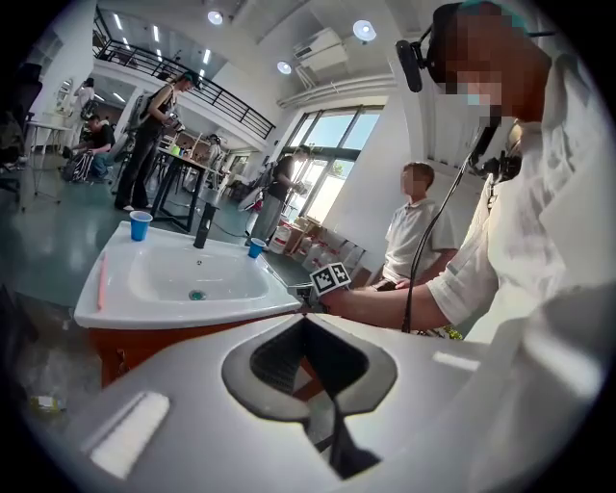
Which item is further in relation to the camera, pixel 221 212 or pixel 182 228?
pixel 221 212

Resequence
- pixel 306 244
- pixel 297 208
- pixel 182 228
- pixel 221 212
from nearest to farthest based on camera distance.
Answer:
pixel 182 228
pixel 306 244
pixel 221 212
pixel 297 208

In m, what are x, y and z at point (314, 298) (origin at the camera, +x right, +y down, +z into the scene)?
(0.026, 0.154, 0.391)

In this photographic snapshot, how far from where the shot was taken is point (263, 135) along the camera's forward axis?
4.907 m

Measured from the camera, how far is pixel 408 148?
6.642ft

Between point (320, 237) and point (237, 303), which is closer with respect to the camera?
point (237, 303)

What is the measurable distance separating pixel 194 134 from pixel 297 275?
5677 millimetres

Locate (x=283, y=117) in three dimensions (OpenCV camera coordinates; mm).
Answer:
(-860, -5089, 4746)

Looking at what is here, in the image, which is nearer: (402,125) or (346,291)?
(346,291)

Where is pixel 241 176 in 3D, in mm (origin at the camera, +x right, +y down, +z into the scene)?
(-2375, -2517, 4894)

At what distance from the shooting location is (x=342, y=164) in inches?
127.63

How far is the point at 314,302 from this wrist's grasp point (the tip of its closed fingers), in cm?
30.7

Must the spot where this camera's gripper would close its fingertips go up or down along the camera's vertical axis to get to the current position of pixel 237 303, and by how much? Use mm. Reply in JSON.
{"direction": "down", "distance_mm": 109}

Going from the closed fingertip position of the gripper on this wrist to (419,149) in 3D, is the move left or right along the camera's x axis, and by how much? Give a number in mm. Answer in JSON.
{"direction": "right", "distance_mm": 1573}

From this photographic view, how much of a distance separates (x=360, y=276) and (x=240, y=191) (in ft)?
15.431

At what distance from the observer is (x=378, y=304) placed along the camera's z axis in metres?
0.309

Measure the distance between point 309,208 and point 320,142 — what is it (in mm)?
2114

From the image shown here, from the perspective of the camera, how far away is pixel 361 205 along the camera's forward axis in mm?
2473

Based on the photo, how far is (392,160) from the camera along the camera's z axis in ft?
7.235

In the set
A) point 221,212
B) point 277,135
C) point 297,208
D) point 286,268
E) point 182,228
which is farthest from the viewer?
point 277,135

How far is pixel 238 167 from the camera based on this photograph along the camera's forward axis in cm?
511.0

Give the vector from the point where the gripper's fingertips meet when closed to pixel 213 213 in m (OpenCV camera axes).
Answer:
(-0.333, -0.163, 0.352)

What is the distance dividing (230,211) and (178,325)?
141.73 inches

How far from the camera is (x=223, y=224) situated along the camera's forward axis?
2322 millimetres

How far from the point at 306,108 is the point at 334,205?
4.403 meters

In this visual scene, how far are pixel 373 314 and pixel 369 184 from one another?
8.780ft

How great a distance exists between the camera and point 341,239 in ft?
7.555
